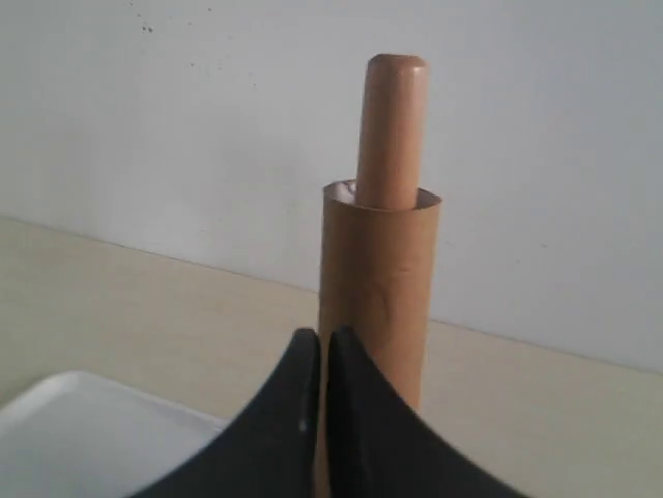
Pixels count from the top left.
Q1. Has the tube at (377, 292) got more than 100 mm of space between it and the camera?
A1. Yes.

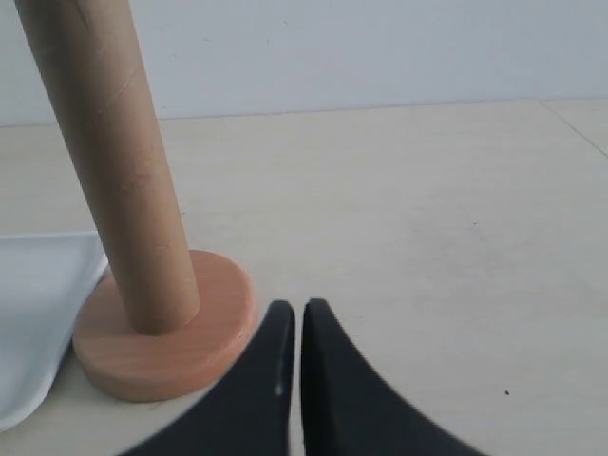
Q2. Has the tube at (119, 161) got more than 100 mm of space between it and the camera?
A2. Yes.

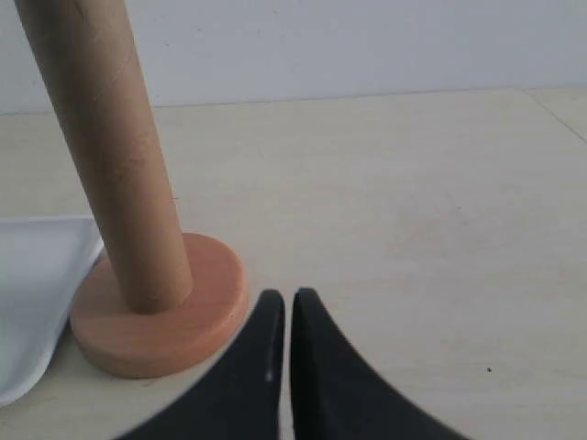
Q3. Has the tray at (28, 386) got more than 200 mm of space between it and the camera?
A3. Yes.

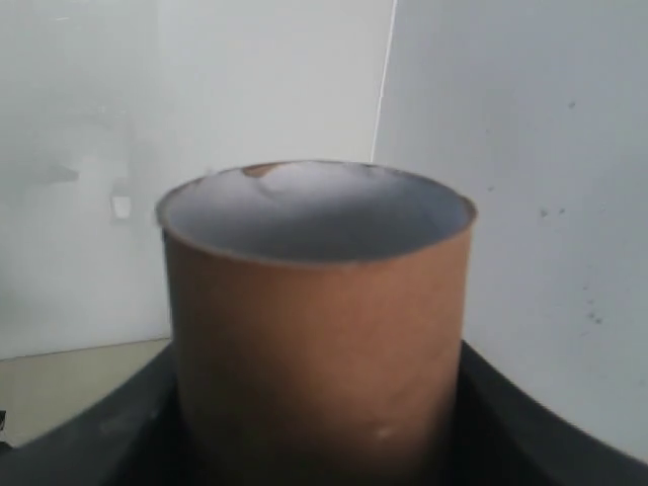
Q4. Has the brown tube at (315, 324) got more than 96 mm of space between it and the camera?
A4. No.

